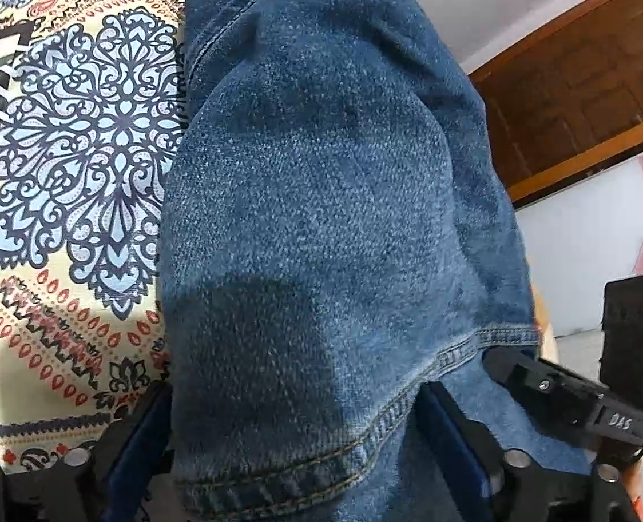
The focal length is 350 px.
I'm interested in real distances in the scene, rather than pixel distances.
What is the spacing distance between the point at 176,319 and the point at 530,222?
1271 millimetres

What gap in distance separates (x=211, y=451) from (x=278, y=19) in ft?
0.38

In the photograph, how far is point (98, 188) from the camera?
10.4 centimetres

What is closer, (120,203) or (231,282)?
(231,282)

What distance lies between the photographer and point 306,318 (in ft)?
0.24

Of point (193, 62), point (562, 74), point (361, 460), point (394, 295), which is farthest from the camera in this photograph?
point (562, 74)

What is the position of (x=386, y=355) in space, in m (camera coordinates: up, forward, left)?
(-0.023, 0.085, -0.017)

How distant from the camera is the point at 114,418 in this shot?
91 millimetres

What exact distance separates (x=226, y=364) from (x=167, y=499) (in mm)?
67

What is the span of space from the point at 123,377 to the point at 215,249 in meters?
0.06

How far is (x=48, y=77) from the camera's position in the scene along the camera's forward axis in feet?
0.32

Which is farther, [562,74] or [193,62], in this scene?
[562,74]

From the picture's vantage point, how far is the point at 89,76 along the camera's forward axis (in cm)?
10.6

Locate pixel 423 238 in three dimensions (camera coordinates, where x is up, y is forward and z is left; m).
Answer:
(0.007, 0.095, -0.028)

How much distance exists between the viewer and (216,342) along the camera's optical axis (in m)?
0.07

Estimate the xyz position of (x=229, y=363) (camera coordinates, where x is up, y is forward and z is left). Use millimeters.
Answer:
(-21, 70, 19)

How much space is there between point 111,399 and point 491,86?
2182 mm

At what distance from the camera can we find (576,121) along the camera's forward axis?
1304 millimetres

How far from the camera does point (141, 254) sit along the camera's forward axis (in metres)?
0.11

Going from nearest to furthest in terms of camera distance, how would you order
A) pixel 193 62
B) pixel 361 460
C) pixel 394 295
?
1. pixel 361 460
2. pixel 394 295
3. pixel 193 62

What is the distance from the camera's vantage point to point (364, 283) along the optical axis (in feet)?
0.27

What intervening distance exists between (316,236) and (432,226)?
3.8 cm

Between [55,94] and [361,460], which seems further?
[55,94]
